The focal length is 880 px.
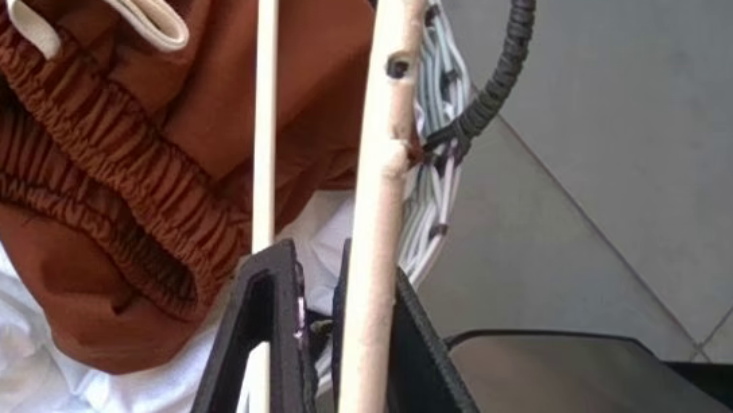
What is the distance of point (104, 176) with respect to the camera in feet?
1.051

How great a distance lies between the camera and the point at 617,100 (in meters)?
1.012

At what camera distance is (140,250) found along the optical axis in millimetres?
351

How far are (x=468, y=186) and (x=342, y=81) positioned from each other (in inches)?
20.72

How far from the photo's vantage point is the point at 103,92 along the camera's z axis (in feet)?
1.068

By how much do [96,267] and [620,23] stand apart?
82.7 centimetres

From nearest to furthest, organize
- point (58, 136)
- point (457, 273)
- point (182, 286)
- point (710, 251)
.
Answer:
point (58, 136)
point (182, 286)
point (457, 273)
point (710, 251)

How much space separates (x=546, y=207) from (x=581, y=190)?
4.8 centimetres

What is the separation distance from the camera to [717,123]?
1062 mm

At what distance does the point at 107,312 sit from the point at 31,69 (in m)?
0.096

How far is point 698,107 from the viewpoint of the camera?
105.6 cm

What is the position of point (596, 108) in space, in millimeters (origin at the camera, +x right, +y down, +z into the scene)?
(238, -101, 998)

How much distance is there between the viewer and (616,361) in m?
0.633

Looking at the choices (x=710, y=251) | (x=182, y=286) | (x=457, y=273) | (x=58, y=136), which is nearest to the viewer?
(x=58, y=136)

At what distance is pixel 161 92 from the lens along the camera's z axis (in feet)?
1.114

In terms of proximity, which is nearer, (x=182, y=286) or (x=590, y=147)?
(x=182, y=286)

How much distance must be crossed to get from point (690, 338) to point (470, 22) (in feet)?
1.323

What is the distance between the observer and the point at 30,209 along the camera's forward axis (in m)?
0.326

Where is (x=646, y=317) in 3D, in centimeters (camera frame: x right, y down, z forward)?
(28.6, 11.8, 95.8)

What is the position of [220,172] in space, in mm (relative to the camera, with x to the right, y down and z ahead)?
(-61, -14, 362)

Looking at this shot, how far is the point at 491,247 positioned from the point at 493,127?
0.125 meters

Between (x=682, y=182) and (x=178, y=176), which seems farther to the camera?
(x=682, y=182)

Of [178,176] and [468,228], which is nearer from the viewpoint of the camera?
[178,176]
